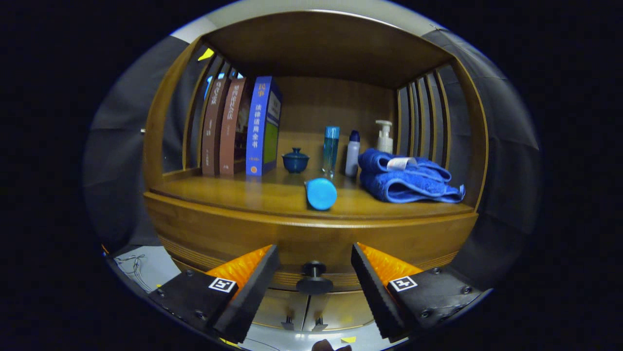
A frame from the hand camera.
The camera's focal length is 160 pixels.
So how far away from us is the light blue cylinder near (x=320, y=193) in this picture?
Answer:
16.1 cm
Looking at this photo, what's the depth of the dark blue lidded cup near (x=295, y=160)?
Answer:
37.0 cm
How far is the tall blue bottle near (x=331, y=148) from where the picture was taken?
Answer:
38.5 cm
